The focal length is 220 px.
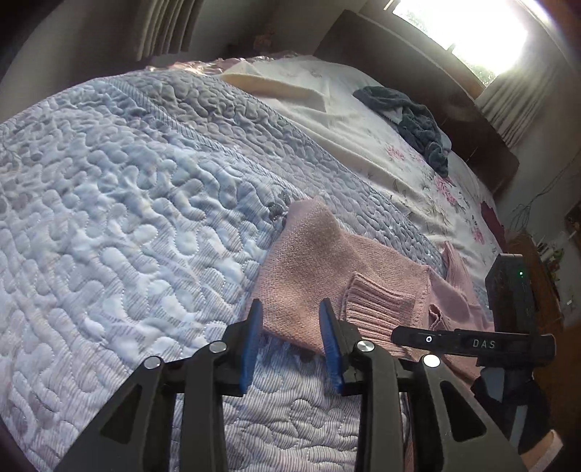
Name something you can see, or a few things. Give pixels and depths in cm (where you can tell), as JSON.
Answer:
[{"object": "dark wooden headboard", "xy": [429, 97], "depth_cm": 103.9}, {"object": "brown wooden cabinet", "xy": [537, 268]}, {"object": "bright window", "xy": [468, 32]}, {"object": "crumpled dark grey-blue garment", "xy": [417, 120], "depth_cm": 83.5}, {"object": "white floral-print sheet", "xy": [410, 170], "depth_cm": 59.4}, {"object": "pale blue-grey quilted bedspread", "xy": [127, 189], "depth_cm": 15.5}]

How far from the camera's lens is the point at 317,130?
39.8 cm

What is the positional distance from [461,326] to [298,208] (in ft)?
1.290

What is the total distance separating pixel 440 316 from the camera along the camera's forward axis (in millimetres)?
270

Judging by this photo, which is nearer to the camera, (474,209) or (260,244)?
(260,244)

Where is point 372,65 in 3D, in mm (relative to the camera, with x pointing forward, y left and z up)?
(1006, -527, 1164)

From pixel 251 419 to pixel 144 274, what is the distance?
0.123m

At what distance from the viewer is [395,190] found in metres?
0.457

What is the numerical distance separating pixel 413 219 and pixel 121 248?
48.4cm

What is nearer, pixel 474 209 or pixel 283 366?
pixel 283 366

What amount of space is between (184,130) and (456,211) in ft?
2.854

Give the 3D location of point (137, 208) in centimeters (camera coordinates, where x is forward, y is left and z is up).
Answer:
(15.4, 12.9, 3.2)

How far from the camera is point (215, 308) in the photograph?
149 millimetres

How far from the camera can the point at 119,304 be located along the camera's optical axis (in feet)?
0.368

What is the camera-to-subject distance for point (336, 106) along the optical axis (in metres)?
0.578

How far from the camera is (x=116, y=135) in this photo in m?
0.169

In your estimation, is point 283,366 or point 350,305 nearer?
point 283,366

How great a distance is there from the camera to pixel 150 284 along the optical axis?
133 millimetres
